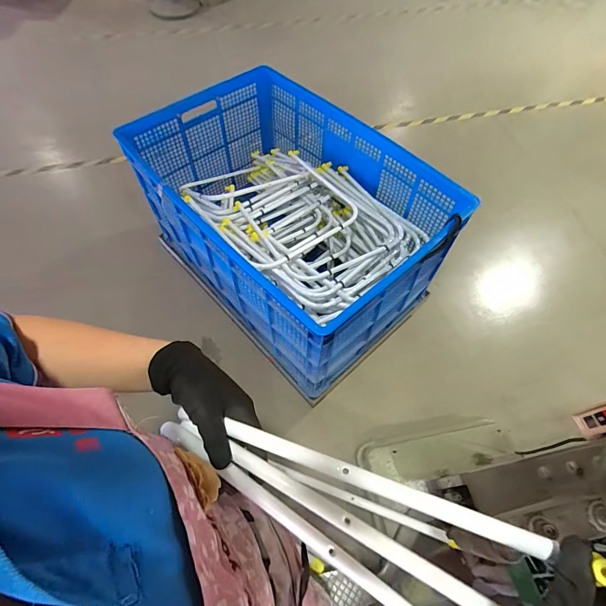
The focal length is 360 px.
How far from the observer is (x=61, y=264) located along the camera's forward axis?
216.5 centimetres

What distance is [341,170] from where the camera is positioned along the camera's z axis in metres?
1.415

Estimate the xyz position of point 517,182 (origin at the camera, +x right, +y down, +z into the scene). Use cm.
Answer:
(120.3, -67.4, 201.2)

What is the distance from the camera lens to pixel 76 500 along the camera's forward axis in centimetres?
17.5

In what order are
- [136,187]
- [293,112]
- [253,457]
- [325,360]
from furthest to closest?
1. [136,187]
2. [293,112]
3. [325,360]
4. [253,457]

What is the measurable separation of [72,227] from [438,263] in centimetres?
206.3

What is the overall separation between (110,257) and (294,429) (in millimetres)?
1562

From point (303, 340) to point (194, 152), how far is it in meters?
0.986

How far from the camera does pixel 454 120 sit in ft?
7.674

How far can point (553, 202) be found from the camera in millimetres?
1873

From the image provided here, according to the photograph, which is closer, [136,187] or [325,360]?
[325,360]

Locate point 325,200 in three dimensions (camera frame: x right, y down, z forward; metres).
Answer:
(0.086, -0.396, 1.389)

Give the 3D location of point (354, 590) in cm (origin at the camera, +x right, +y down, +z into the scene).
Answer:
(14.2, 79.6, 99.2)

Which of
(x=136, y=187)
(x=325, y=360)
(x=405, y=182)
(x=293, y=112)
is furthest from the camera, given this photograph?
(x=136, y=187)

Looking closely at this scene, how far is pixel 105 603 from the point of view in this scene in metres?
0.157

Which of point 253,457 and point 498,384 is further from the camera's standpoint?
point 498,384

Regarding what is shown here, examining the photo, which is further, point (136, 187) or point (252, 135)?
point (136, 187)

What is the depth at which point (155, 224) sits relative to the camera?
6.554ft

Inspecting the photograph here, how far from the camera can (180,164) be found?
150.7cm

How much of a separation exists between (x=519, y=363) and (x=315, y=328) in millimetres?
1160

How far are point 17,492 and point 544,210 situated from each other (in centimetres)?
230.1

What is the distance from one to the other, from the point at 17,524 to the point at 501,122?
107.04 inches

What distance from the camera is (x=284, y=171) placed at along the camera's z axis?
1507 mm
